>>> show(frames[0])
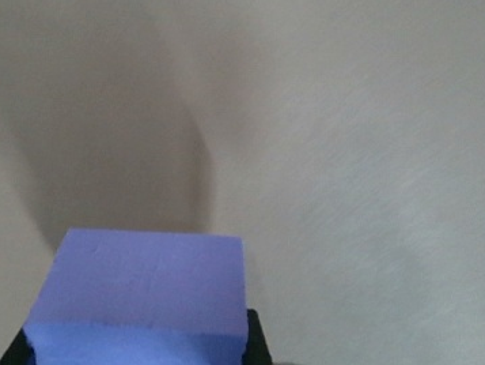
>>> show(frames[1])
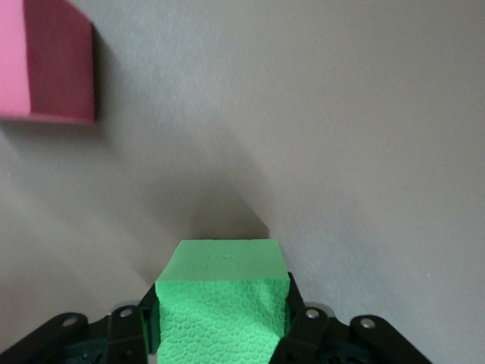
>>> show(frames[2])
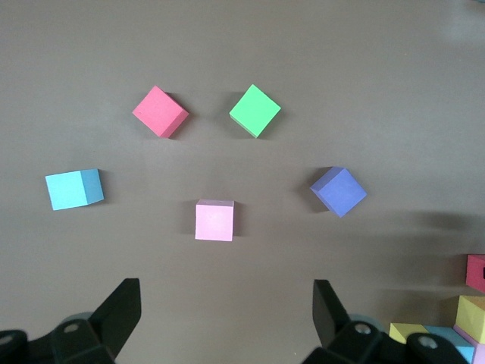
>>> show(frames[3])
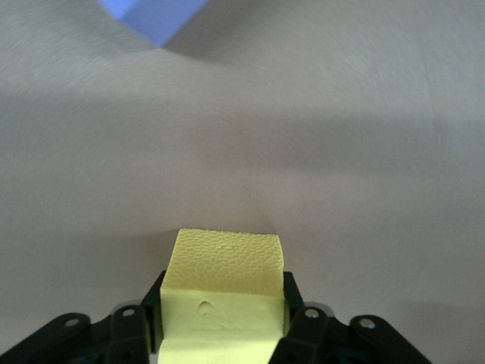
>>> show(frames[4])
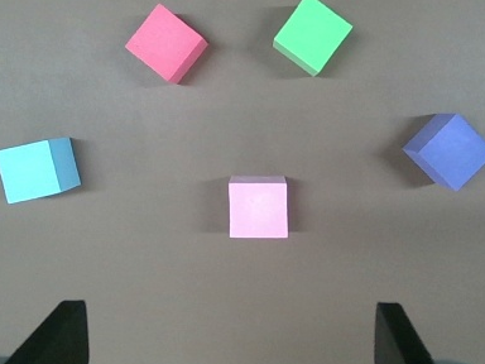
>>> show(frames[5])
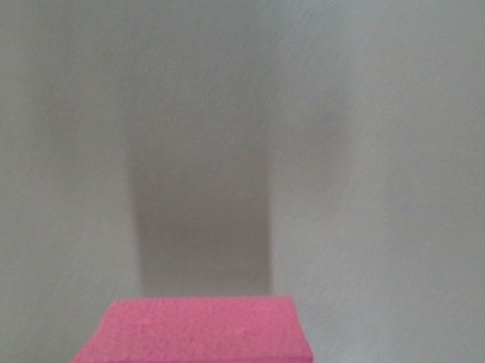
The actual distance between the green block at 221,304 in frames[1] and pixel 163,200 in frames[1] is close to 8.1 centimetres.
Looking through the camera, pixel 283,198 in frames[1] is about 19.1 centimetres away.
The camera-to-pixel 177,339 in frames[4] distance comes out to 62.0 centimetres.
